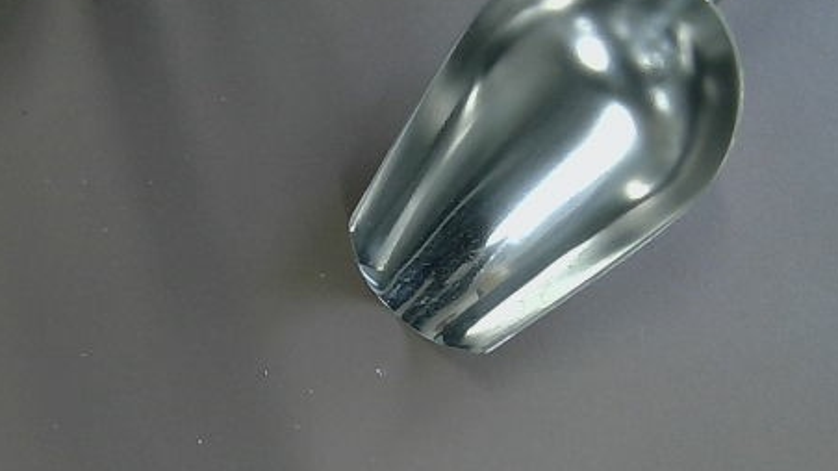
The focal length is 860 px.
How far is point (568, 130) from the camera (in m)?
0.29
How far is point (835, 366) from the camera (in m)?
0.32
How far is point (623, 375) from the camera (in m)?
0.33
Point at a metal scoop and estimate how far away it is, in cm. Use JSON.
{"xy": [560, 158], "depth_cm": 29.3}
